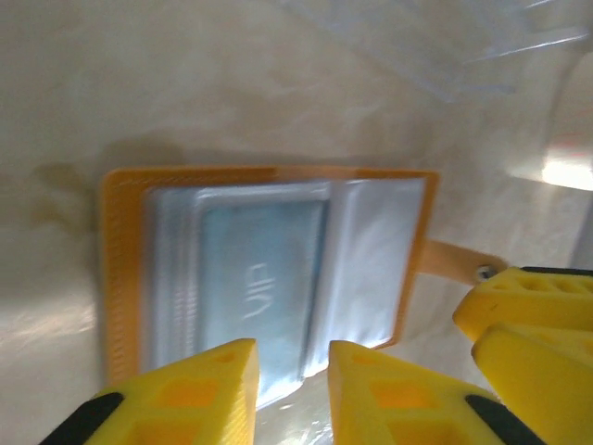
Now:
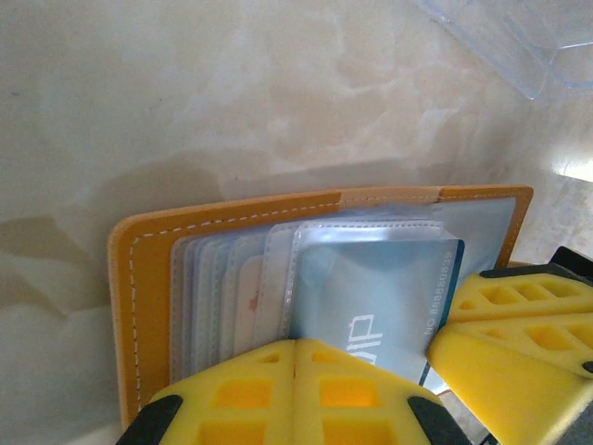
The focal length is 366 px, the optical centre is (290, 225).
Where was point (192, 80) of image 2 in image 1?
[163, 80]
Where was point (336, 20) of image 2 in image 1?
[265, 42]
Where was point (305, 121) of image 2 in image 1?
[246, 111]
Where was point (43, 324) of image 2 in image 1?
[64, 238]
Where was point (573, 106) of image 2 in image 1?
[494, 110]
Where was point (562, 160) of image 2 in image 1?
[494, 156]
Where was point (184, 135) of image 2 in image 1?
[159, 117]
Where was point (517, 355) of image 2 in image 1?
moved
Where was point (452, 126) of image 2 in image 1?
[374, 120]
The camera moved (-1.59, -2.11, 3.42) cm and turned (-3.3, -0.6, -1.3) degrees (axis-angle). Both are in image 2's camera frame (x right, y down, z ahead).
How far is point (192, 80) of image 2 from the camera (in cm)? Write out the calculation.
In image 1: (163, 80)
Lens distortion: small
With the camera's turn undone = (163, 80) rotated by (3.3, 0.6, 1.3) degrees = (168, 53)
Shift in y = 53 - 80 = -27 px
Pixels from centre = 53 - 225 = -172 px
Depth = (focal length * move down - pixels from centre * move ahead) / shift = (366 * (-2.11) - (-172) * 3.42) / (-27) = (-772.26 - (-588.24)) / (-27) = -184.02 / (-27) = 6.8 cm
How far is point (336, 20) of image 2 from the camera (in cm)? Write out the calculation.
In image 1: (265, 42)
Lens distortion: small
With the camera's turn undone = (265, 42) rotated by (3.3, 0.6, 1.3) degrees = (273, 14)
Shift in x = 273 - 336 = -63 px
Pixels from centre = 273 - 290 = -17 px
Depth = (focal length * move right - pixels from centre * move ahead) / shift = (366 * (-1.59) - (-17) * 3.42) / (-63) = (-581.94 - (-58.14)) / (-63) = -523.8 / (-63) = 8.3 cm
